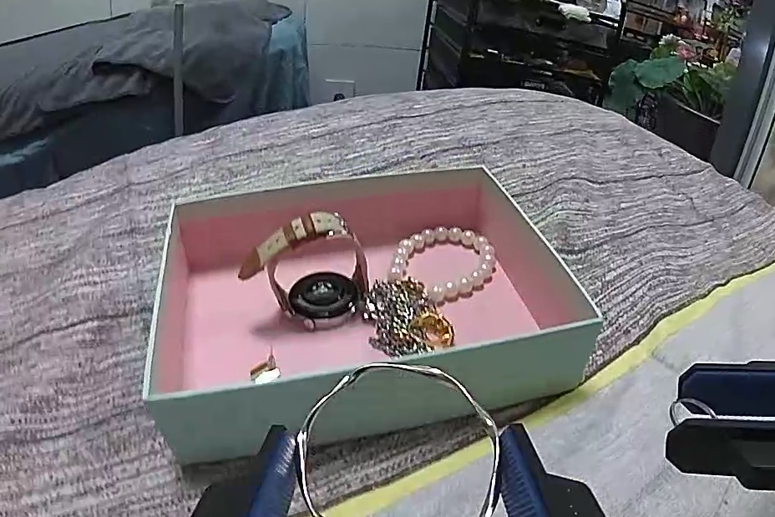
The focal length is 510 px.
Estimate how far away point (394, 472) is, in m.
0.211
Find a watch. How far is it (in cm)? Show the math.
Pixel: (323, 301)
Edge pixels: (275, 231), (352, 316)
Size in the image = sqrt((352 - 275)^2 + (316 - 231)^2) = 115 px
Real size: about 6.2 cm
Depth = focal length * real size / size in the image = 510 * 6.2 / 115 = 27.5 cm
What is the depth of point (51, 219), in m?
0.357
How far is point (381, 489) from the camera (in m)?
0.205
